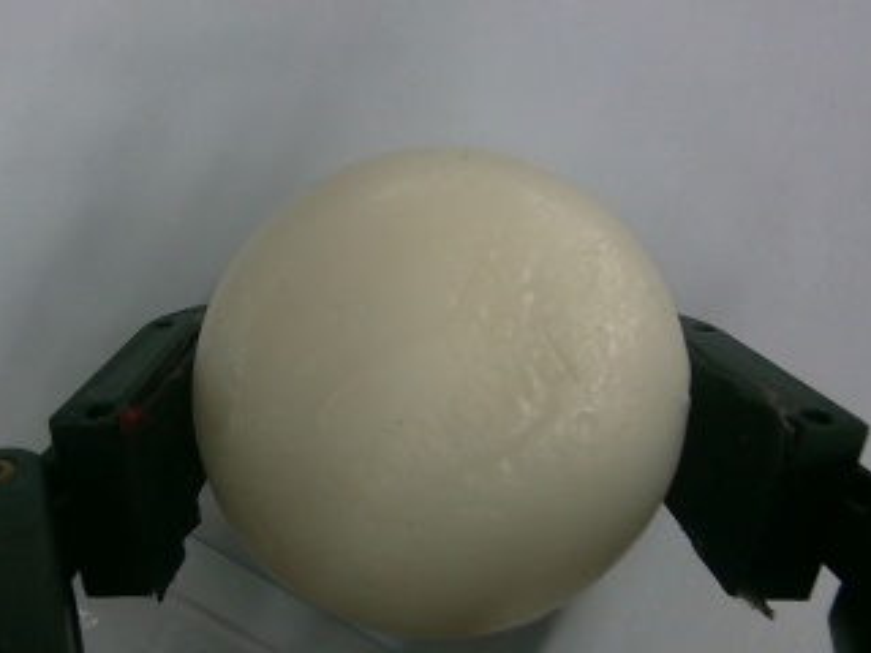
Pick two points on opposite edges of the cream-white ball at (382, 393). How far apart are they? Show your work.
Actual size: about 6.1 cm
Endpoints: (194, 393), (687, 393)
Apparent size = 687 - 194 = 493 px
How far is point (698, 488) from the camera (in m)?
0.079
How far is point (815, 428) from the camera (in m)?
0.064
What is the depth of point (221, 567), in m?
0.111
